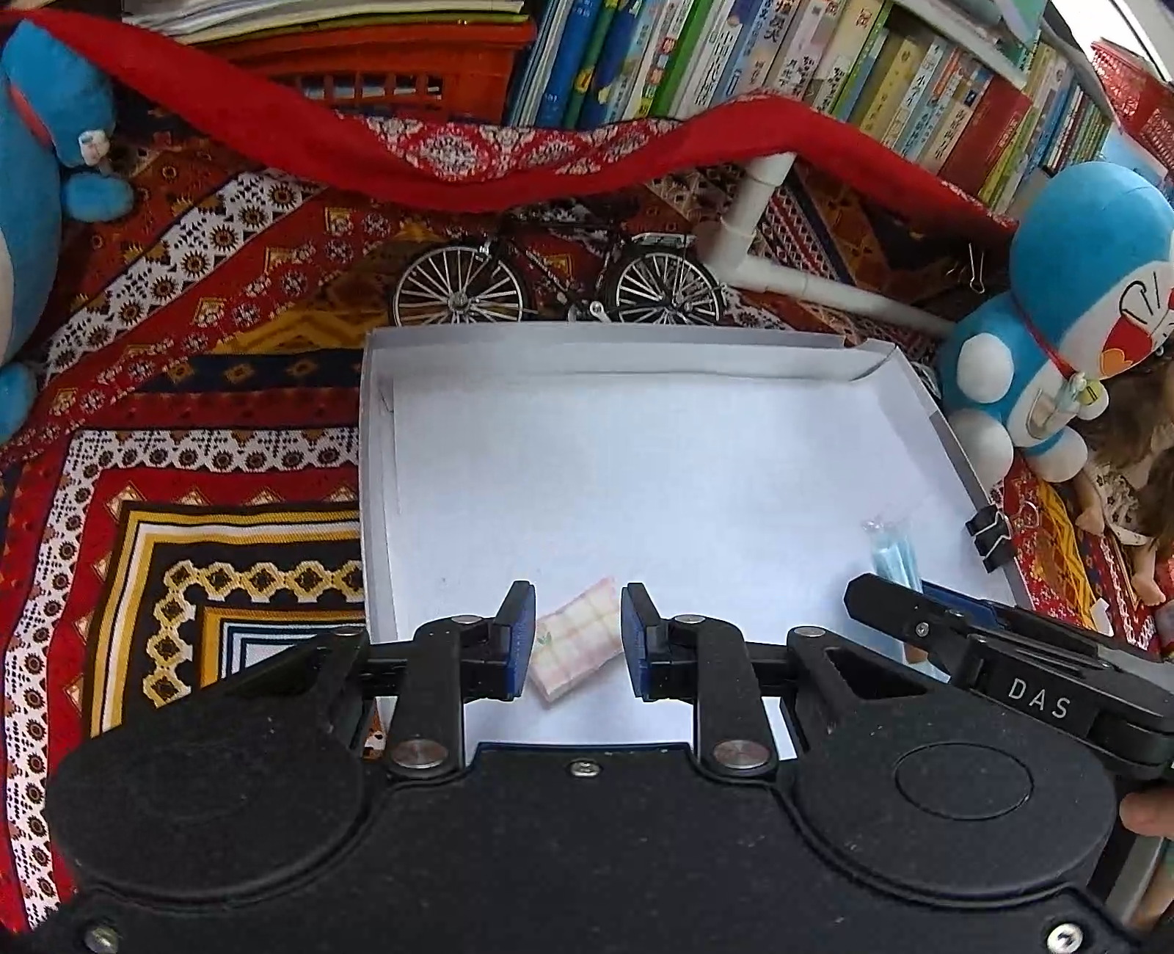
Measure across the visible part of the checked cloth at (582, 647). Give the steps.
Physical size ≈ 2.6 cm
Edges: (558, 607), (597, 671)
Size in the image = √((597 - 558)² + (671 - 607)²) = 75 px
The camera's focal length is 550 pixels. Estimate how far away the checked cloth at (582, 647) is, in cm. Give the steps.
Distance = focal length × physical size / size in the image = 550 × 2.6 / 75 = 19.1 cm
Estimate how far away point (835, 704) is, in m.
0.07
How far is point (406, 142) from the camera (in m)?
0.21
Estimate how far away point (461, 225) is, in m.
0.26
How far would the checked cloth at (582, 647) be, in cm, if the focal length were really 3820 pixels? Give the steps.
Distance = focal length × physical size / size in the image = 3820 × 2.6 / 75 = 132.4 cm
